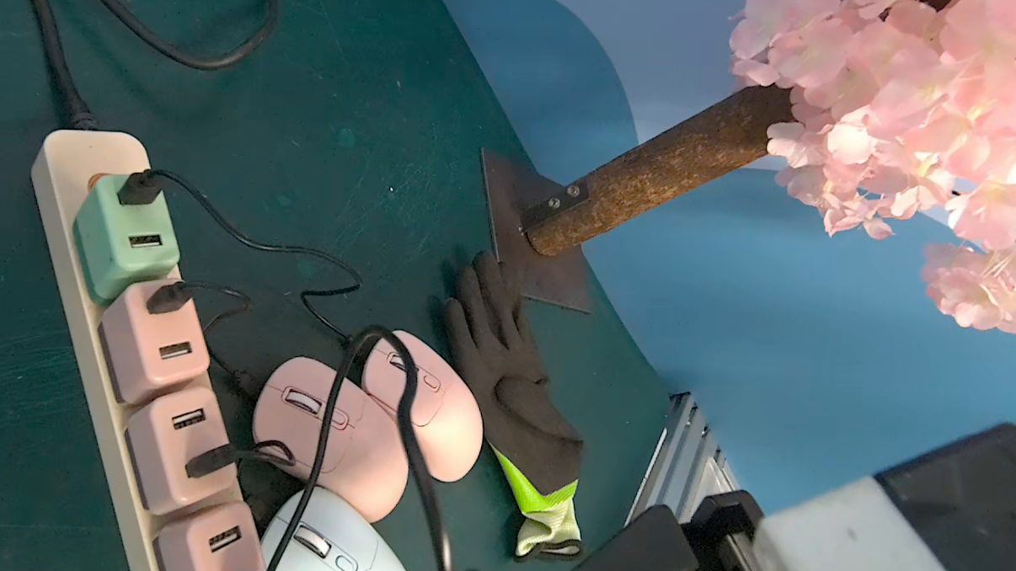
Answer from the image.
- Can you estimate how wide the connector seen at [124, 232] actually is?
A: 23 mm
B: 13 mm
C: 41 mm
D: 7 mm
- C
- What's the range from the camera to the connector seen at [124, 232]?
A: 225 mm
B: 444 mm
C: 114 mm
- A
